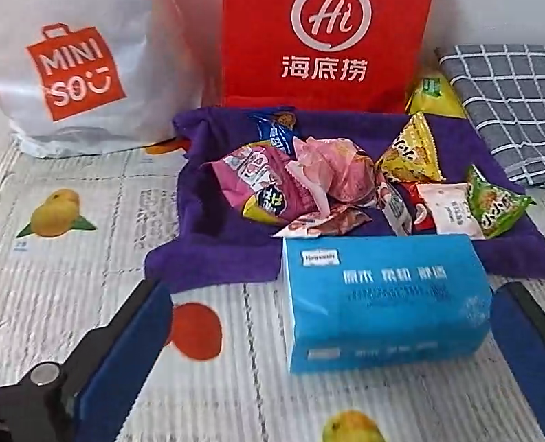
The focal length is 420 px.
depth check: the blue tissue pack seen at 383,300 vs the purple cloth seen at 201,215, which is farther the purple cloth
depth check: the spot at 502,370 vs the folded grey checked cloth seen at 537,111, which is farther the folded grey checked cloth seen at 537,111
depth check: the white plastic shopping bag seen at 64,20 vs the yellow packet seen at 430,98, which is farther the yellow packet
depth check: the spot at 25,215 vs the spot at 359,390, which is farther the spot at 25,215
depth check: the spot at 502,3 vs the red paper bag seen at 332,15, which is farther the spot at 502,3
Under 40 in from the camera, the spot at 432,176? yes
Say the depth of the spot at 60,217. Use inches. 15.3 in
What depth does the camera see the spot at 166,50 at (inches)? 15.5 in
